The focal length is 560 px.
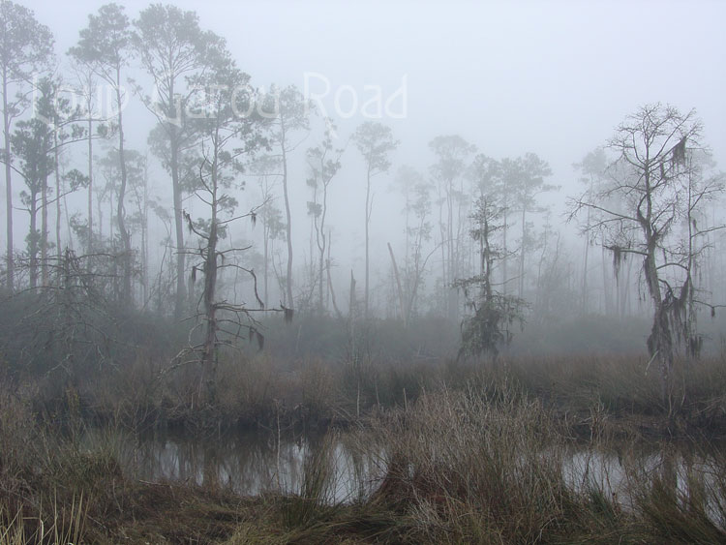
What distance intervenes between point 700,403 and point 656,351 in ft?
5.81

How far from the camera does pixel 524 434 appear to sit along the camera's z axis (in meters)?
5.18

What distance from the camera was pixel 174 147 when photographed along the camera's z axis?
2552 centimetres

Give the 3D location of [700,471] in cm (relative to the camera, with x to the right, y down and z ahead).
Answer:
(308, 182, 509)

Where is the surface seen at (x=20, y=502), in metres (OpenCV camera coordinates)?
(-3.19, 2.15, 5.20)

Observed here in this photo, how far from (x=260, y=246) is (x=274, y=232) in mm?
41386

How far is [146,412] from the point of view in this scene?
13523 millimetres

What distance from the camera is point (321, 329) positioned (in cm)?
2883

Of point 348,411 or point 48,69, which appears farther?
point 48,69

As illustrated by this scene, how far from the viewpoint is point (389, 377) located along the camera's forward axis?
15.5 meters

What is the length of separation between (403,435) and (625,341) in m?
26.7

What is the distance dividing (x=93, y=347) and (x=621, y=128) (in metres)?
16.0

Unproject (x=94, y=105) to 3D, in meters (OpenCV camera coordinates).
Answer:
(-14.17, -8.84, 29.39)

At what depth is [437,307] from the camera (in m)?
41.4

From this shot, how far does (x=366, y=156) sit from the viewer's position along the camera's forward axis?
3831 cm

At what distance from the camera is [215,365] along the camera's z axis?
1418 centimetres

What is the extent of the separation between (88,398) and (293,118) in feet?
73.5

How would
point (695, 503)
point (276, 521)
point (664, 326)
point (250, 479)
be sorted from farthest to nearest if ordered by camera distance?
point (664, 326)
point (250, 479)
point (276, 521)
point (695, 503)

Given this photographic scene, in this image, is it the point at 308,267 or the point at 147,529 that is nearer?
the point at 147,529

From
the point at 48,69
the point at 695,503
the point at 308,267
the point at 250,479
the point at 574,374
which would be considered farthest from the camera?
the point at 308,267

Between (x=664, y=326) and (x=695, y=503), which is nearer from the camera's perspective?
(x=695, y=503)

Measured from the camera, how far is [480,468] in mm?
5016

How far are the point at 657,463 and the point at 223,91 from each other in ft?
71.9
